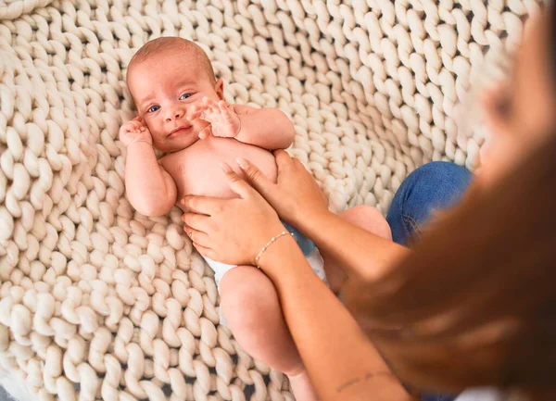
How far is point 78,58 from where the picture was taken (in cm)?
91

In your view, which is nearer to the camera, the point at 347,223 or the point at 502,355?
the point at 502,355

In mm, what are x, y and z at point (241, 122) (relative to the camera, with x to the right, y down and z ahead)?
(-64, -137, 893)

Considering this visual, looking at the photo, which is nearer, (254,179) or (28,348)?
(28,348)

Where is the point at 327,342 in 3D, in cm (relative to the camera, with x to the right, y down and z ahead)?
(6, 18, 64)

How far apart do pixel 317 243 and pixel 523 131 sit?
0.51m

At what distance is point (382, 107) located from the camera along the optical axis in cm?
107

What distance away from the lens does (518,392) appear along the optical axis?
35 centimetres

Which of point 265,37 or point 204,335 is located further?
point 265,37

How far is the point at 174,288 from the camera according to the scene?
2.61 feet

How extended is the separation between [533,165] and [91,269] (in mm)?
637

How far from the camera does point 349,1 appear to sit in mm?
1009

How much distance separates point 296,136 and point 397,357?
677 mm

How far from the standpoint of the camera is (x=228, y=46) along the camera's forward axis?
3.50ft

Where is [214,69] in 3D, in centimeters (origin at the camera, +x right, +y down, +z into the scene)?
(-13, -27, 104)

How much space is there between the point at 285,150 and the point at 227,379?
17.7 inches

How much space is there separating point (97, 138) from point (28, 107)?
126mm

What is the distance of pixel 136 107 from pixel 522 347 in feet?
2.65

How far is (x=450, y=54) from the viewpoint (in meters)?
0.95

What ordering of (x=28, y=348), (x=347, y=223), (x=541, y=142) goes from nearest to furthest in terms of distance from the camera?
(x=541, y=142) < (x=28, y=348) < (x=347, y=223)

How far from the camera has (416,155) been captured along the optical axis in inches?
43.6

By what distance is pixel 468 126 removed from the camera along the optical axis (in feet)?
1.45

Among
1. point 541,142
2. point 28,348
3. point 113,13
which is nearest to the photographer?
point 541,142
